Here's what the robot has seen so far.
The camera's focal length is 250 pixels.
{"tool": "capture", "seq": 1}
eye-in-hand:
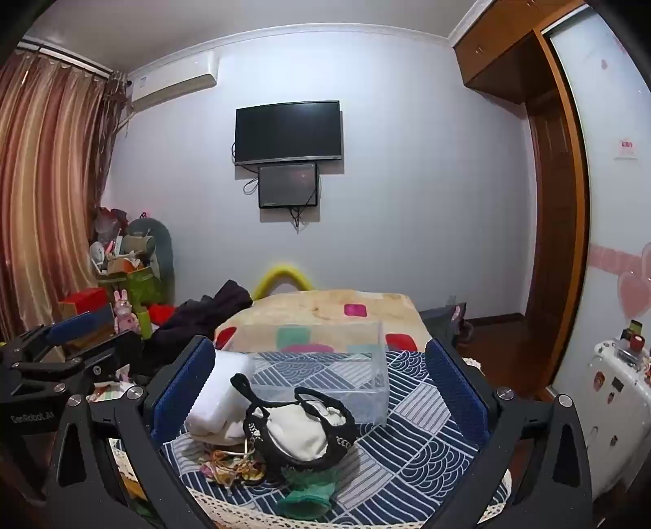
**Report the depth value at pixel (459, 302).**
1.80m

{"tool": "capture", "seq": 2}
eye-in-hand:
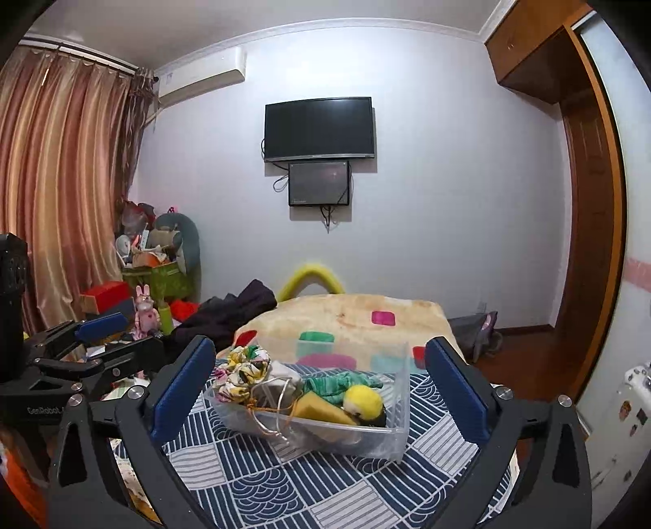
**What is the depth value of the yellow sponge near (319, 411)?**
0.24m

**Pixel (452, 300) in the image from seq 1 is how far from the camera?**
1.80m

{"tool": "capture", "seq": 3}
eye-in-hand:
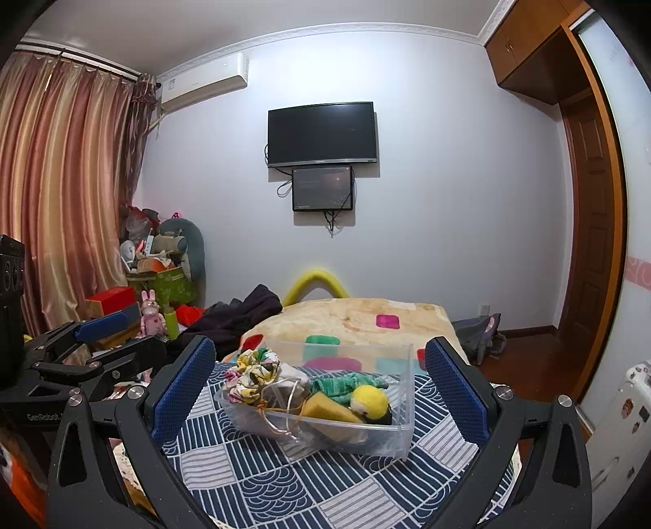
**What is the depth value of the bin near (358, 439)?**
0.24m

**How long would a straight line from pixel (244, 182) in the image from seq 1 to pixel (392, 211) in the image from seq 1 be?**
1.05m

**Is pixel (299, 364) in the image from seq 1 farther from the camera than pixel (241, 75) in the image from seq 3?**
no

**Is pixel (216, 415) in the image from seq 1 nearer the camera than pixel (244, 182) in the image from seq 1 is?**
yes

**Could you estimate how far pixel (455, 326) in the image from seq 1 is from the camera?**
1.51m

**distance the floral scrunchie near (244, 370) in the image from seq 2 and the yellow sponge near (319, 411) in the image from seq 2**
0.10m

